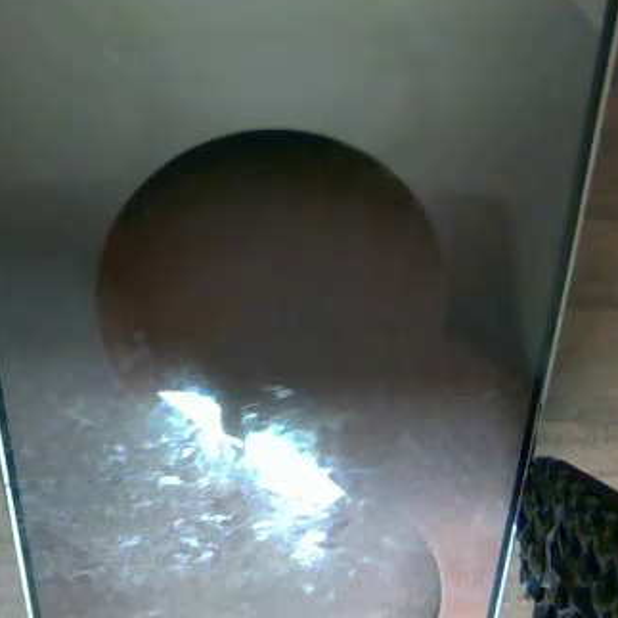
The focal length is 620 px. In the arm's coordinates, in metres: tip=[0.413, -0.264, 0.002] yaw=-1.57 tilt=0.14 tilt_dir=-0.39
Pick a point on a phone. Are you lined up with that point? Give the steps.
Phone: pixel (272, 113)
Where the gripper would land: (239, 494)
Gap right in the image ≈ 0.003 m
Gap up in the image ≈ 0.056 m
Image right, in the arm's axes = (cos(yaw), sin(yaw)) = (cos(-1.57), sin(-1.57)) = (0.001, -1.000)
Image up, in the arm's axes = (-sin(yaw), cos(yaw)) = (1.000, 0.001)
Move = gap right * image right + gap up * image up = 0.003 * (0.001, -1.000) + 0.056 * (1.000, 0.001) = (0.056, -0.003) m
New position = tip + move = (0.413, -0.264) + (0.056, -0.003) = (0.469, -0.267) m
Length of the move = sqrt(0.056^2 + (-0.003)^2) = 0.056 m
Lined up (within 0.02 m)? 0.056 >= 0.02, so no
